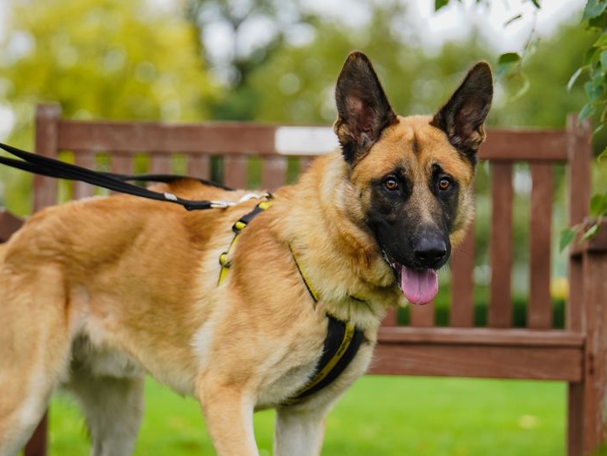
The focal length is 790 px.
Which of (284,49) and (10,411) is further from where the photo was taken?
(284,49)

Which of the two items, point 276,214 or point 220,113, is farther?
point 220,113

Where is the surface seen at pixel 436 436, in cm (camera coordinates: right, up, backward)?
(104, -162, -617)

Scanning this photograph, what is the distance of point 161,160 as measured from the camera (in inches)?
177

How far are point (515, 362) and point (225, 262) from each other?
5.19 feet

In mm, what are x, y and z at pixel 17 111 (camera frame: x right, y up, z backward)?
(-7825, 3197, -21726)

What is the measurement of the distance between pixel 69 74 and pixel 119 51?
163cm

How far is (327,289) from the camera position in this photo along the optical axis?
9.06 feet

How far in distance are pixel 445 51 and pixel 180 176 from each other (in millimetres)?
24534

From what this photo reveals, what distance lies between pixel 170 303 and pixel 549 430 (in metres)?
4.65

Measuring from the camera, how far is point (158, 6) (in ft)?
76.2

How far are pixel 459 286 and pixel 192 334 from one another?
5.77 feet

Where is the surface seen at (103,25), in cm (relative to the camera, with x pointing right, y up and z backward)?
(-558, 563, -2212)

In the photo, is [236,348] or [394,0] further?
[394,0]

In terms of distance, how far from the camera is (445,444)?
580 centimetres

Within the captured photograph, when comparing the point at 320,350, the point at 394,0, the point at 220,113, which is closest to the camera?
the point at 320,350

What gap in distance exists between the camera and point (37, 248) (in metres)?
3.22

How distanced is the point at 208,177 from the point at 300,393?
197 centimetres

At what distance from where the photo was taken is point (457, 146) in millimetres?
2903

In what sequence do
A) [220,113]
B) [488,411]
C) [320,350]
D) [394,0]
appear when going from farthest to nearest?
[220,113] > [394,0] > [488,411] > [320,350]

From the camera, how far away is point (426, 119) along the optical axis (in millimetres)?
2939

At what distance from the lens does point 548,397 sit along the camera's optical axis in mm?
9204

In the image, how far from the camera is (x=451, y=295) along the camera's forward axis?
4.24 metres
